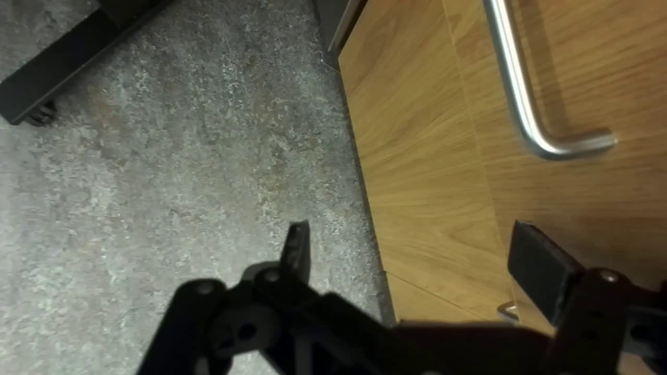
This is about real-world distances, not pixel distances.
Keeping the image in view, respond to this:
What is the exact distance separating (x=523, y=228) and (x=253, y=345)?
0.357 ft

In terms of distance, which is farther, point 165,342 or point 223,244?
point 223,244

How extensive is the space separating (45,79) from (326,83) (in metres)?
0.552

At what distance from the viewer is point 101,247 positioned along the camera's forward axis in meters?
0.782

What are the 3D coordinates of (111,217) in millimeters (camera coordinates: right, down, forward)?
(-461, 58, 788)

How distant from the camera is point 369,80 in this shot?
0.667 m

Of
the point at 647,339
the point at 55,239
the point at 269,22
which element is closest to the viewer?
the point at 647,339

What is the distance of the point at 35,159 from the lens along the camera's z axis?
767 mm

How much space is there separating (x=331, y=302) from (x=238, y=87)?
2.716ft

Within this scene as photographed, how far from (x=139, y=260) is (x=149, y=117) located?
301mm

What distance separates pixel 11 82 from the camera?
27.76 inches

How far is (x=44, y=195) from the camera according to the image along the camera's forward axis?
0.767 m

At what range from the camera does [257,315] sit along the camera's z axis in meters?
0.113

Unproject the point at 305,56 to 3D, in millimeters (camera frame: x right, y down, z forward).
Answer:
(-71, -308, 886)

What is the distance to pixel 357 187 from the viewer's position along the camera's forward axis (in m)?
0.893

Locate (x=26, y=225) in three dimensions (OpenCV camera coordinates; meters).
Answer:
(-0.612, 0.071, 0.758)

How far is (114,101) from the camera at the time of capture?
31.53 inches

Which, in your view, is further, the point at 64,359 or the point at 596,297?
the point at 64,359

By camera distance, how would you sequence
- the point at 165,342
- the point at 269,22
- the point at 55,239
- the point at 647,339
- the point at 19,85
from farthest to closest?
the point at 269,22 > the point at 55,239 > the point at 19,85 > the point at 647,339 > the point at 165,342

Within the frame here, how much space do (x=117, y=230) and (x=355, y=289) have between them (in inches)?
20.61

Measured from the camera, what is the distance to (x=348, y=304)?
0.312ft

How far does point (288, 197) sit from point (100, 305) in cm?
43.8

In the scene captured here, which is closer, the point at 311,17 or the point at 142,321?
the point at 142,321
